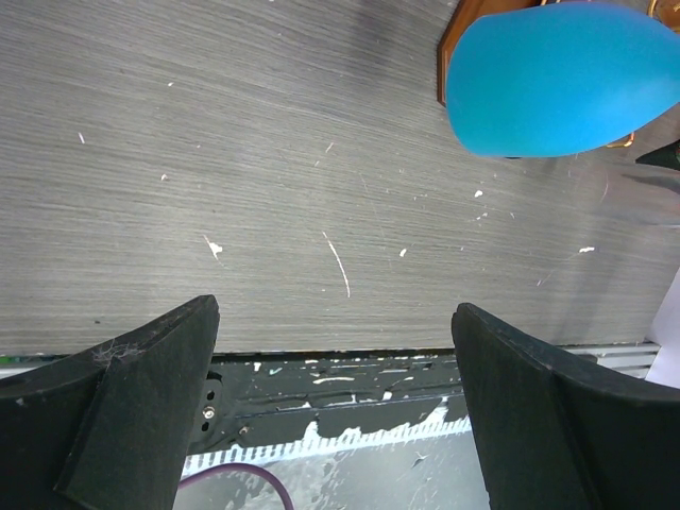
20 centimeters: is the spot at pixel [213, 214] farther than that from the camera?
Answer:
yes
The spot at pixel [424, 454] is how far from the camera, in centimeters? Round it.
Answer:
57 centimeters
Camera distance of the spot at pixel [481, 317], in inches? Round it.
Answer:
5 inches
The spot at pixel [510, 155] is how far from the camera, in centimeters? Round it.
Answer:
25 centimeters
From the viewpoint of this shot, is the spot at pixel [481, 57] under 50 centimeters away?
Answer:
yes
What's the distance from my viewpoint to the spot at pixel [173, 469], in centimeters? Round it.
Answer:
11 centimeters
